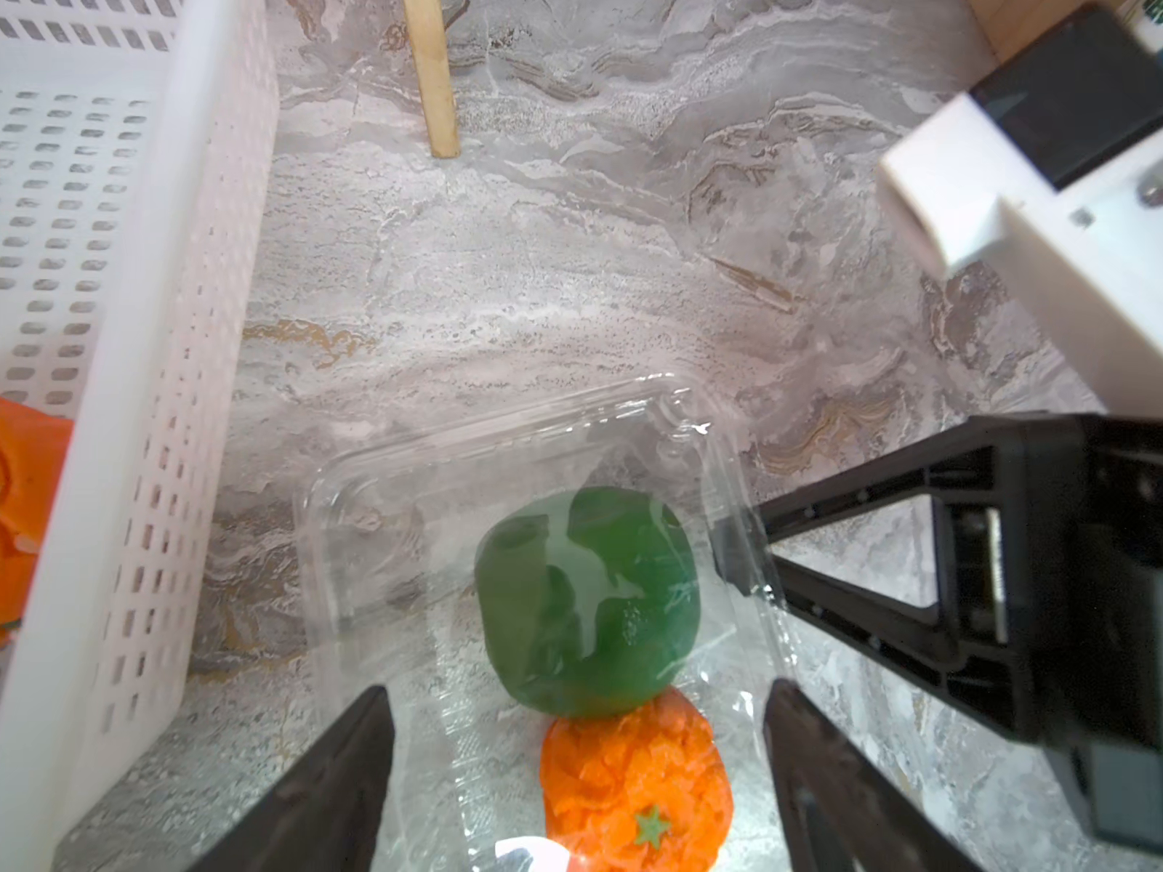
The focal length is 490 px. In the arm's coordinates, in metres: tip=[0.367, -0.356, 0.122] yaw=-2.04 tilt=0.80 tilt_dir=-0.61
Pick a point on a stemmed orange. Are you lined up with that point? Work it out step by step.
Stemmed orange: pixel (637, 777)
Where the gripper would land if lowered straight down: (560, 674)
Gap right in the picture ≈ 0.023 m
Gap up in the picture ≈ -0.025 m
Picture right, in the arm's axes = (cos(yaw), sin(yaw)) = (cos(-2.04), sin(-2.04)) = (-0.452, -0.892)
Picture up, in the arm's axes = (-sin(yaw), cos(yaw)) = (0.892, -0.452)
Move = gap right * picture right + gap up * picture up = 0.023 * (-0.452, -0.892) + (-0.025) * (0.892, -0.452) = (-0.033, -0.009) m
New position = tip + move = (0.367, -0.356) + (-0.033, -0.009) = (0.334, -0.365) m
Distance to move = sqrt((-0.033)^2 + (-0.009)^2) = 0.034 m
Lined up (within 0.02 m)? 0.034 >= 0.02, so no
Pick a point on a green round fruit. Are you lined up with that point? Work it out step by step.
Green round fruit: pixel (586, 603)
Where the gripper would land if lowered straight down: (560, 674)
Gap right in the picture ≈ 0.008 m
Gap up in the picture ≈ 0.018 m
Picture right, in the arm's axes = (cos(yaw), sin(yaw)) = (cos(-2.04), sin(-2.04)) = (-0.452, -0.892)
Picture up, in the arm's axes = (-sin(yaw), cos(yaw)) = (0.892, -0.452)
Move = gap right * picture right + gap up * picture up = 0.008 * (-0.452, -0.892) + 0.018 * (0.892, -0.452) = (0.012, -0.015) m
New position = tip + move = (0.367, -0.356) + (0.012, -0.015) = (0.379, -0.371) m
Distance to move = sqrt(0.012^2 + (-0.015)^2) = 0.019 m
Lined up (within 0.02 m)? 0.019 < 0.02, so yes
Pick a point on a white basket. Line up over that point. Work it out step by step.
White basket: pixel (137, 453)
Where the gripper would land if lowered straight down: (560, 674)
Gap right in the picture ≈ -0.094 m
Gap up in the picture ≈ 0.046 m
Picture right, in the arm's axes = (cos(yaw), sin(yaw)) = (cos(-2.04), sin(-2.04)) = (-0.452, -0.892)
Picture up, in the arm's axes = (-sin(yaw), cos(yaw)) = (0.892, -0.452)
Move = gap right * picture right + gap up * picture up = -0.094 * (-0.452, -0.892) + 0.046 * (0.892, -0.452) = (0.084, 0.063) m
New position = tip + move = (0.367, -0.356) + (0.084, 0.063) = (0.451, -0.293) m
Distance to move = sqrt(0.084^2 + 0.063^2) = 0.105 m
Lined up to begin with (within 0.02 m)? 0.105 >= 0.02, so no
